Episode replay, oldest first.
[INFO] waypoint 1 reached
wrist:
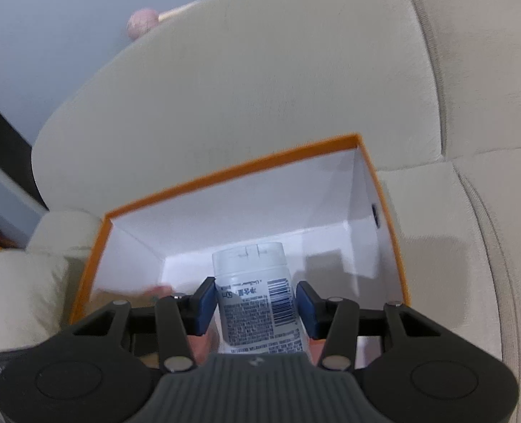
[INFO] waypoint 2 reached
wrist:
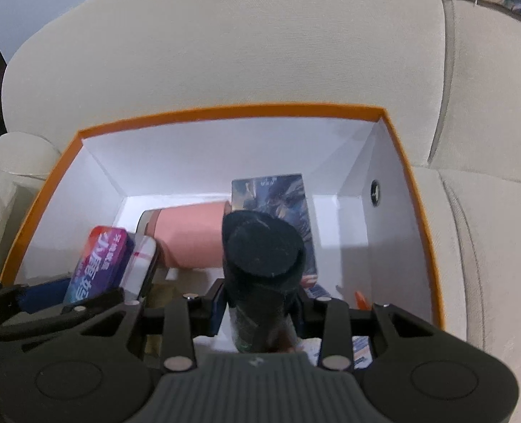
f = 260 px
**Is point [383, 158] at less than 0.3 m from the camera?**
yep

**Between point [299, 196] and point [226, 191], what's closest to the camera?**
point [299, 196]

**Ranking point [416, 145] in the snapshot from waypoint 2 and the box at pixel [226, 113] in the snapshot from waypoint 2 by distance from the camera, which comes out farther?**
point [416, 145] in the snapshot from waypoint 2

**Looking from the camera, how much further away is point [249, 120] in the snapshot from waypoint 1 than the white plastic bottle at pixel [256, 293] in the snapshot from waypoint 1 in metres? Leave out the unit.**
0.268

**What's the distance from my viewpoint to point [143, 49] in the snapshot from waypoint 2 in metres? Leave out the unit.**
0.320

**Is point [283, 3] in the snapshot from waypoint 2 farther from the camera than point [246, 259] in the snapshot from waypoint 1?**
yep

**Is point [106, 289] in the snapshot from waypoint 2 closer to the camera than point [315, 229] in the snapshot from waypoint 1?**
yep

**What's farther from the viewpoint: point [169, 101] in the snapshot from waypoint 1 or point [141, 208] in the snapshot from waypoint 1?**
point [169, 101] in the snapshot from waypoint 1

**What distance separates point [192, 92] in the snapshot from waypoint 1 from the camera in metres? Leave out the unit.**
0.390

